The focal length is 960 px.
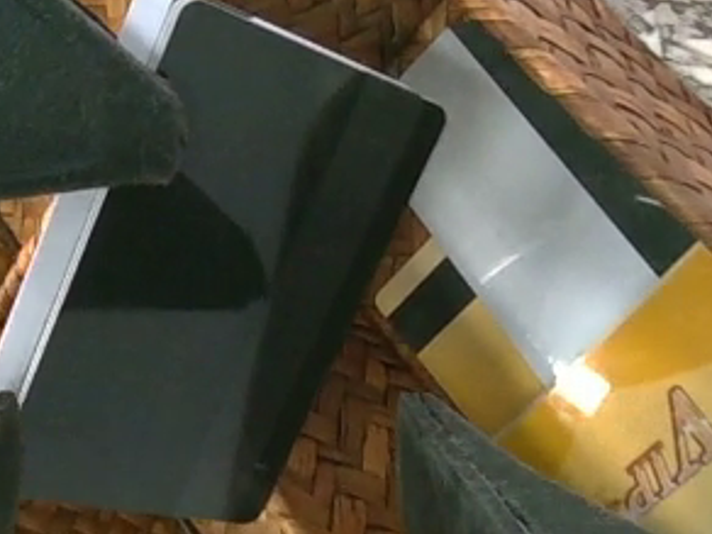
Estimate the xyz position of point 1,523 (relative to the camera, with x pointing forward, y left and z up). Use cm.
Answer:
(13.1, 5.1, -3.7)

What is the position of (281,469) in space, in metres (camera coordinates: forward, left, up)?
(0.177, 0.014, -0.038)

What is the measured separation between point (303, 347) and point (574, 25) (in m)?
0.074

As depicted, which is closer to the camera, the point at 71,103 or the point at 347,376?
the point at 71,103

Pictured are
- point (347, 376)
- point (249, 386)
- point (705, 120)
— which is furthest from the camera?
point (347, 376)

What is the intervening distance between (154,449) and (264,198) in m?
0.048

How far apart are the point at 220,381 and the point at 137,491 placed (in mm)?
24

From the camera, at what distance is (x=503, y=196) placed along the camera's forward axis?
235mm

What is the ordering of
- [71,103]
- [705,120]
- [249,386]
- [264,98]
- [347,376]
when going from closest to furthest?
[71,103] < [264,98] < [249,386] < [705,120] < [347,376]

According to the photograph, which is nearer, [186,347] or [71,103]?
[71,103]

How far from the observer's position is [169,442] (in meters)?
0.162

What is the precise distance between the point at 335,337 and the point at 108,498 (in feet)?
0.160

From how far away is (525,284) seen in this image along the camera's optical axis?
0.764 ft

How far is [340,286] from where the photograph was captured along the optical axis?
0.167 m

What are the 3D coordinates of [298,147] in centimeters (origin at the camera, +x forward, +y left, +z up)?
(15.2, 0.9, 1.9)

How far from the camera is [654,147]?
146 millimetres

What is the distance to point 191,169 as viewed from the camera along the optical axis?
5.66 inches

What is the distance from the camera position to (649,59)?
0.653ft

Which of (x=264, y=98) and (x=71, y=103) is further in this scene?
(x=264, y=98)

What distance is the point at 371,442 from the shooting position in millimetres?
214

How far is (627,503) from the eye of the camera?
0.704 feet

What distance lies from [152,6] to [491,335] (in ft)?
0.434

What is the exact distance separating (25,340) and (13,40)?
0.164 feet
